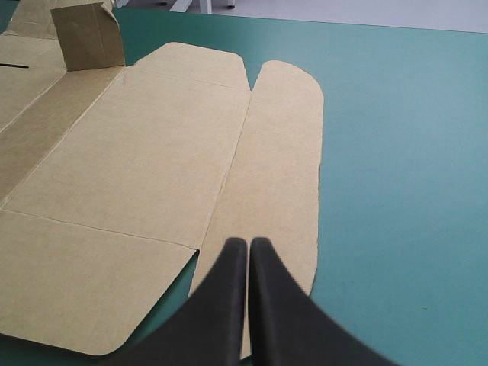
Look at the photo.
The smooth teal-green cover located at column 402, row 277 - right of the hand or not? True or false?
true

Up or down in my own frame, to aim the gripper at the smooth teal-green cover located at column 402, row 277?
down

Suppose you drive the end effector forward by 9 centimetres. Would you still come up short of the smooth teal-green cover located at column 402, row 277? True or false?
true

